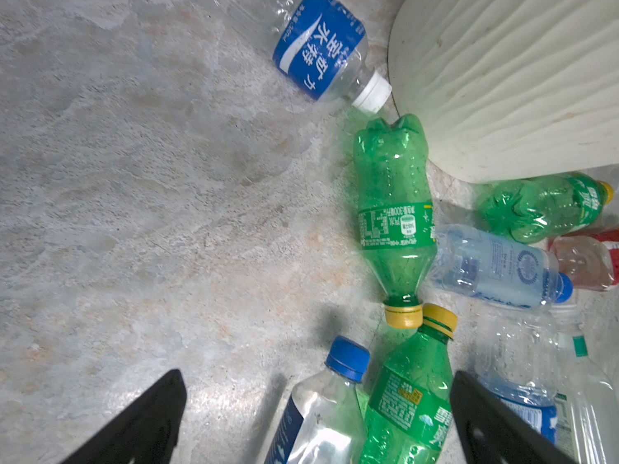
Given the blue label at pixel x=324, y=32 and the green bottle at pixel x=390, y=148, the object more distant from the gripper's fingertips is the blue label.
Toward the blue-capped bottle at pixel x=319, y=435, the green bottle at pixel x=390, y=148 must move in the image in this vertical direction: down.
